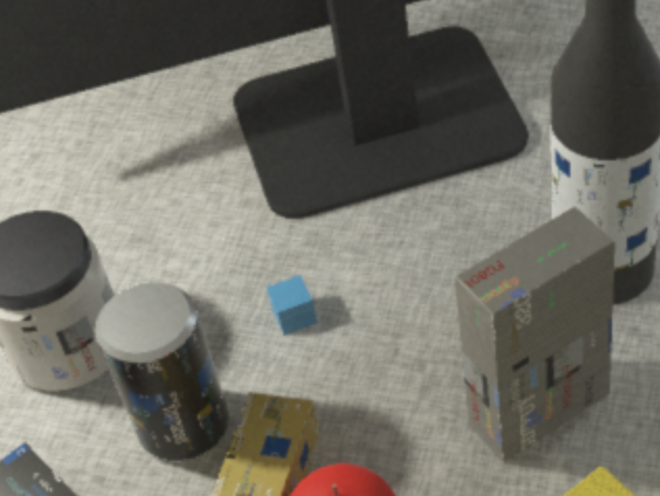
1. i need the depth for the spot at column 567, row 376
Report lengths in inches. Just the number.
36.9
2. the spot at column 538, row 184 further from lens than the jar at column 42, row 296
yes
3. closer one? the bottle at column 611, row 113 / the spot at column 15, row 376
bottle at column 611, row 113
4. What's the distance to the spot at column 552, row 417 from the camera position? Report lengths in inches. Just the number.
37.8
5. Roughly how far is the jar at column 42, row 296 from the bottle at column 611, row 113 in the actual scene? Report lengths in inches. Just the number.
15.6
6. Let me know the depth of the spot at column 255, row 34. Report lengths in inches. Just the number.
43.2
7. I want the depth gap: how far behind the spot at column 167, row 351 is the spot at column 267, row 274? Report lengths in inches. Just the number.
7.6
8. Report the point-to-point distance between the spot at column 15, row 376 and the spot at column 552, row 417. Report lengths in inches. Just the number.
15.5
